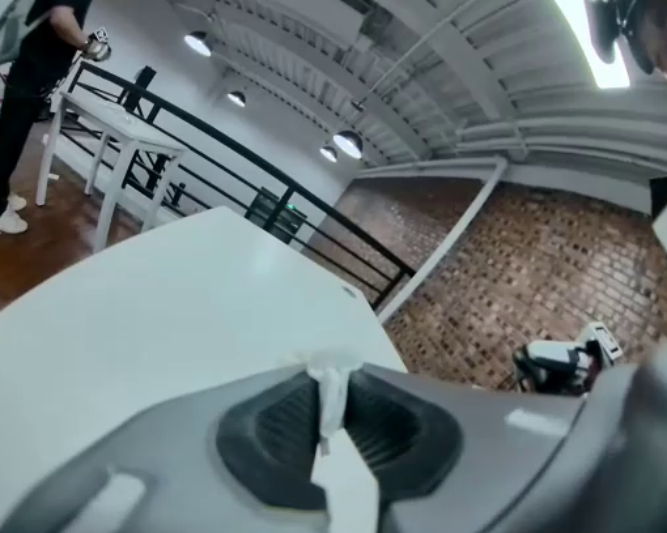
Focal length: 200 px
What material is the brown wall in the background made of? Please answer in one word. Brick
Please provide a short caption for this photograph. Gripper above a white surface indoors
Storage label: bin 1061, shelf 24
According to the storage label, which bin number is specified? Bin 1061
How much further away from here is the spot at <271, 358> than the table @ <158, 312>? 0.06 m
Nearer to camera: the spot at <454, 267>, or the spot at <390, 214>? the spot at <454, 267>
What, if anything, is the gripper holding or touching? The gripper is holding a thin, white, strip-like object between its dark finger pads.
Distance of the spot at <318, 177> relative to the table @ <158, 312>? 6.08 m
